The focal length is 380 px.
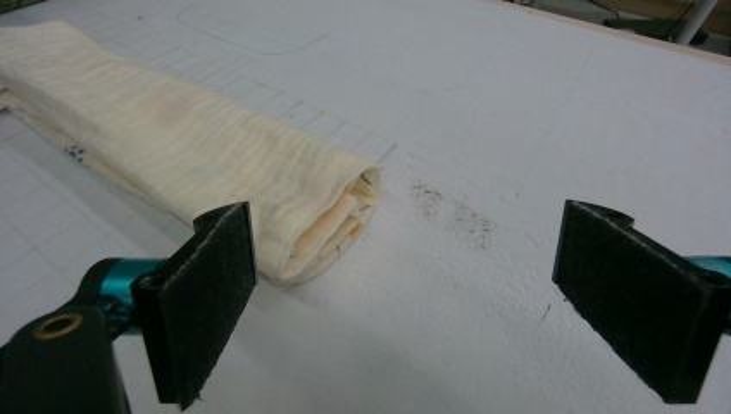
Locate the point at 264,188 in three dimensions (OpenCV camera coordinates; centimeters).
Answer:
(-4.6, -0.8, 17.3)

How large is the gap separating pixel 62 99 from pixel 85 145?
0.125 ft

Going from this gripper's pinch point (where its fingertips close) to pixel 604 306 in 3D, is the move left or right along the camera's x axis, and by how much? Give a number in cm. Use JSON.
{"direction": "right", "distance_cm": 4.3}

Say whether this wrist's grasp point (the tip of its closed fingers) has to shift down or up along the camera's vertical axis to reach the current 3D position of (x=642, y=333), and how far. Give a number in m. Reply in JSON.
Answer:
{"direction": "down", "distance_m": 0.018}

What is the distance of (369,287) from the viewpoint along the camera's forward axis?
0.166 metres

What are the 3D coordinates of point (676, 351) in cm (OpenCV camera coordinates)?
(5.5, 2.5, 6.5)

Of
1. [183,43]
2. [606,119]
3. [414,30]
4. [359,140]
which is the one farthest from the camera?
[414,30]

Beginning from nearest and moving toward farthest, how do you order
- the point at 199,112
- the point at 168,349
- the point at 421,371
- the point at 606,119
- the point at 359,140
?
the point at 168,349, the point at 421,371, the point at 199,112, the point at 359,140, the point at 606,119

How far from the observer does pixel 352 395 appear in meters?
0.136

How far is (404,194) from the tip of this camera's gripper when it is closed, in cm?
9.4

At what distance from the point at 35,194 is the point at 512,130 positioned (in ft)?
0.919

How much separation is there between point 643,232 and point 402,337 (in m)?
0.140

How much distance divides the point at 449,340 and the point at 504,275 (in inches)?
1.70

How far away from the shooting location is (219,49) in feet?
1.019

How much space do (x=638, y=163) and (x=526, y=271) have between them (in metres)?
0.121

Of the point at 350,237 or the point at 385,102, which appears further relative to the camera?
the point at 385,102

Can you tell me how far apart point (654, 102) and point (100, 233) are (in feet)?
1.192

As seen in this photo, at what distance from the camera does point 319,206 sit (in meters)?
0.160

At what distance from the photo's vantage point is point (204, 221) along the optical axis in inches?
3.42

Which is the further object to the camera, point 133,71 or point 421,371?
point 133,71

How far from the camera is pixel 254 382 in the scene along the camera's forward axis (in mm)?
138

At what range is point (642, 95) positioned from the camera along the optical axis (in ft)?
0.914

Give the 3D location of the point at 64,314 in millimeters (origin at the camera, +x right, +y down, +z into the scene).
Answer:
(-49, 18, 60)

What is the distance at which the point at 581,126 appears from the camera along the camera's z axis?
0.251 m

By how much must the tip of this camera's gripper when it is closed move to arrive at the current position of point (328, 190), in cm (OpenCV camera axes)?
(-2.5, -1.4, 5.3)

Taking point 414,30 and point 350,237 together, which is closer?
point 350,237

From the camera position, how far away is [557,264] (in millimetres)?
97
